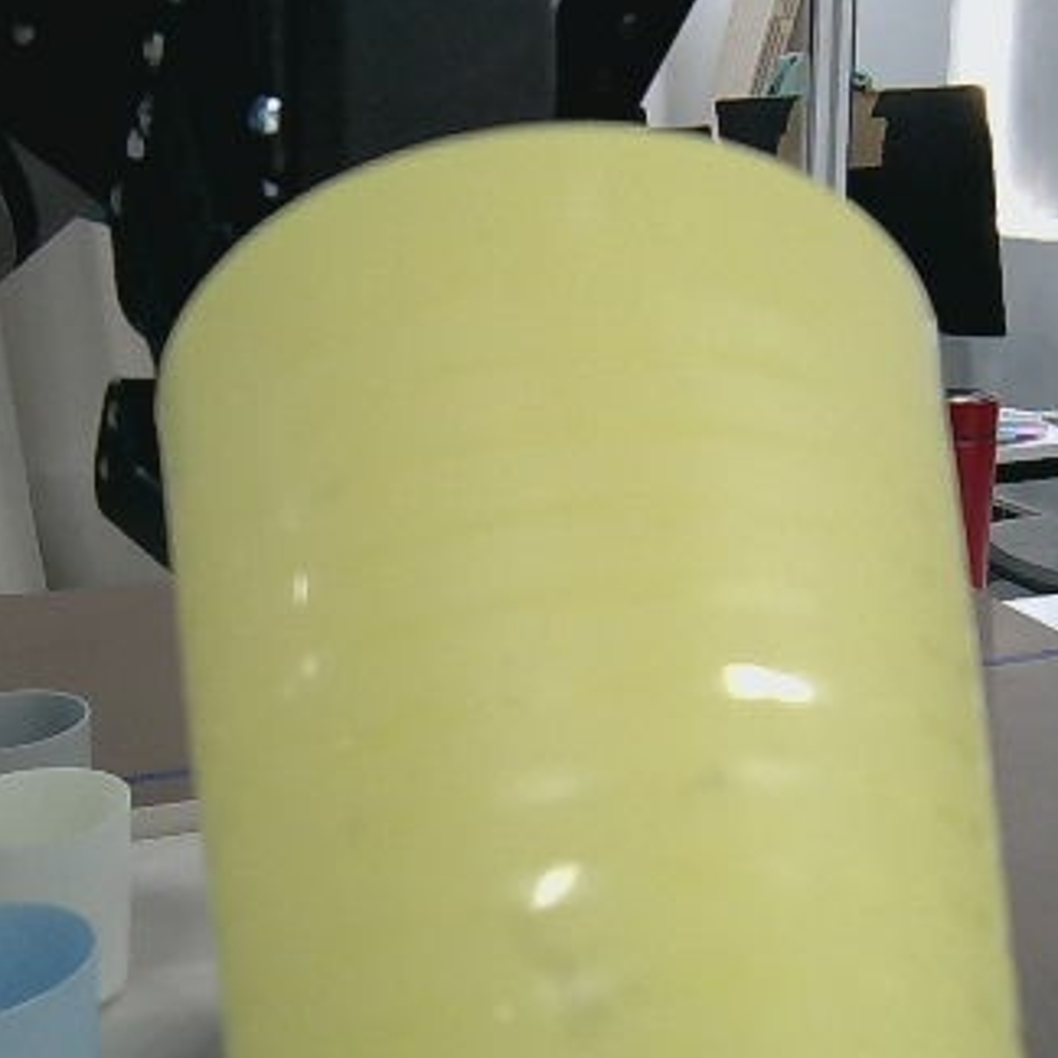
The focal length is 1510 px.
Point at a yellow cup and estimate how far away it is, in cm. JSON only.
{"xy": [595, 782], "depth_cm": 10.4}
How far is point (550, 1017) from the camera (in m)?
0.100
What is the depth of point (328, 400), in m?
0.117
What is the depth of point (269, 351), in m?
0.122
